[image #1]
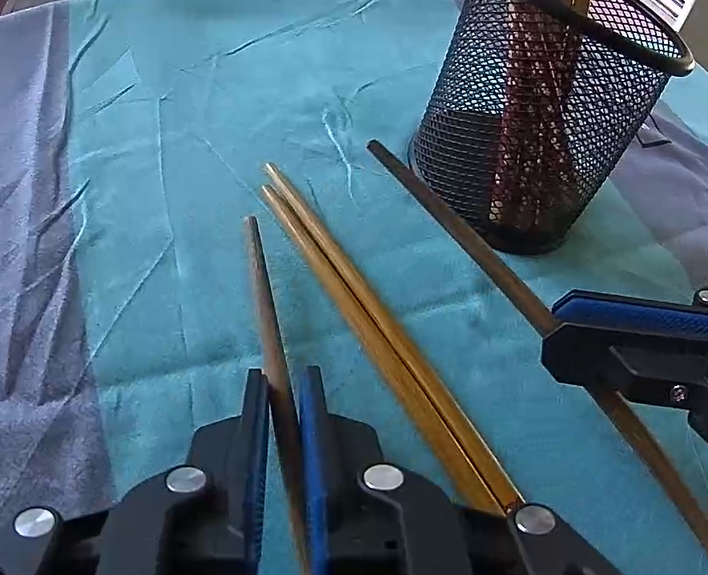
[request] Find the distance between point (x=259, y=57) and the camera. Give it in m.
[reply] 0.22 m
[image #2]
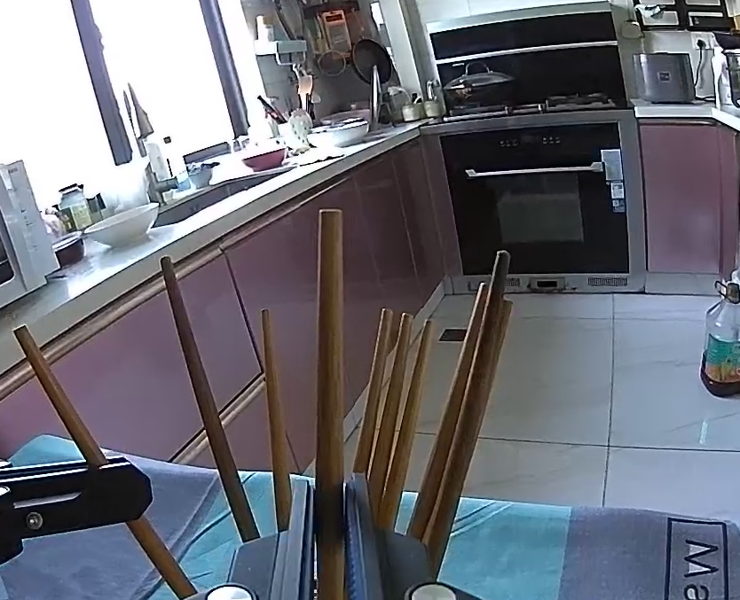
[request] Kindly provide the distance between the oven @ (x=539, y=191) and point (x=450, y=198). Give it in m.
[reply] 0.39 m
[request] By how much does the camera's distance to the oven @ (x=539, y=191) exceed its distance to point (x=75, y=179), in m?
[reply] 0.67 m
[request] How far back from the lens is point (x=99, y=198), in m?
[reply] 1.44 m
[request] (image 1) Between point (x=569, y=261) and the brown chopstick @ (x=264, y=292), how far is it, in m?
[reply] 0.13 m
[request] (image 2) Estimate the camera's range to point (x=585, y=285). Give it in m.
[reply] 2.26 m
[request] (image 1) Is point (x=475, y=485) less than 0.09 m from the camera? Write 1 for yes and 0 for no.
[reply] 0
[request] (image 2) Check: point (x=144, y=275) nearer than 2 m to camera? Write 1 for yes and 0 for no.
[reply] 1
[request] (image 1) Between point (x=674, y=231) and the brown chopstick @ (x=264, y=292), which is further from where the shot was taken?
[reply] Point (x=674, y=231)
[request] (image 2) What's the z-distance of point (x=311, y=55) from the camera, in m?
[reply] 2.43 m
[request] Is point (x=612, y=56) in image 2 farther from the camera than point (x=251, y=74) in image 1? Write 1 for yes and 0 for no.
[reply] 1
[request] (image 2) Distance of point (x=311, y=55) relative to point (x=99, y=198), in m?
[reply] 1.41 m
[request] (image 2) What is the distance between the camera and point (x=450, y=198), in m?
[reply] 2.34 m
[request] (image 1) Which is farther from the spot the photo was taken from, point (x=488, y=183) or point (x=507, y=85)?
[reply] Point (x=488, y=183)
